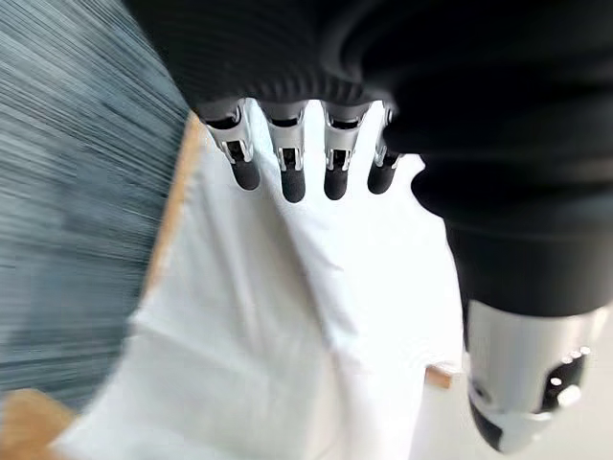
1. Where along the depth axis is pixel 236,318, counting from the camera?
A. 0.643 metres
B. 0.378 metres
B
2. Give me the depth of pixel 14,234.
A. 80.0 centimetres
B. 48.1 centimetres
B
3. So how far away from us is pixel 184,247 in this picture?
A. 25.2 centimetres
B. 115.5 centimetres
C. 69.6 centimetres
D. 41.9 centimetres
D
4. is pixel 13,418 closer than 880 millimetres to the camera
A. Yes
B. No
A
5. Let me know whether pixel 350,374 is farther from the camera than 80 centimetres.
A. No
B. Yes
A
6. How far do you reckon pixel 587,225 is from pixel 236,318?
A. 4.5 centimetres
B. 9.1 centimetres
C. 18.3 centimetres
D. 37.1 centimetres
D
